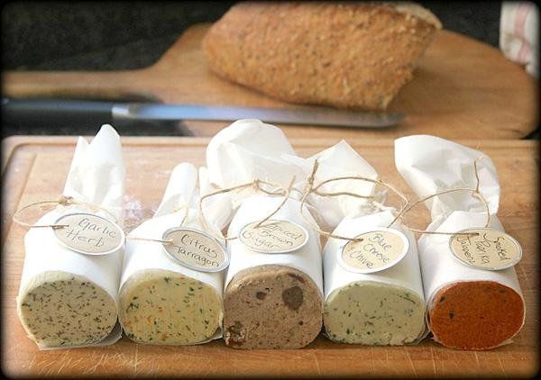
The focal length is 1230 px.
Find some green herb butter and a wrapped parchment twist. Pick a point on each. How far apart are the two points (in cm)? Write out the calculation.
Green herb butter: pixel (374, 314), depth ≈ 62.2 cm
Wrapped parchment twist: pixel (252, 273), depth ≈ 61.4 cm
Gap in the image plane ≈ 6.6 cm
Depth gap = 62.2 - 61.4 = 0.8 cm
Straight-line distance = √(gap in the image plane² + depth gap²) = √(6.6² + 0.8²) = 6.6 cm
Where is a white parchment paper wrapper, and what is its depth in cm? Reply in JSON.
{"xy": [89, 189], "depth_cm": 68.1}
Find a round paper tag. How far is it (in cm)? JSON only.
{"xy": [486, 248], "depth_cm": 63.5}
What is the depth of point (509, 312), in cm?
62.2
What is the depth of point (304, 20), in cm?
89.4
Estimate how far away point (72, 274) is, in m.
0.610
